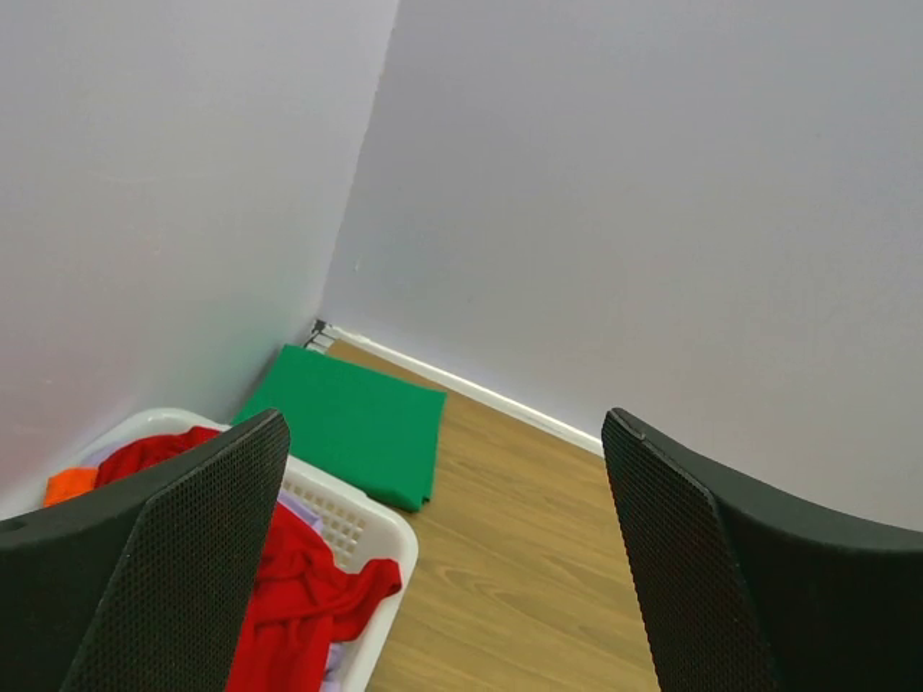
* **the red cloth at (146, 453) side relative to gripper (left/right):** left
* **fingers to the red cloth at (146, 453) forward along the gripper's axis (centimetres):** 13
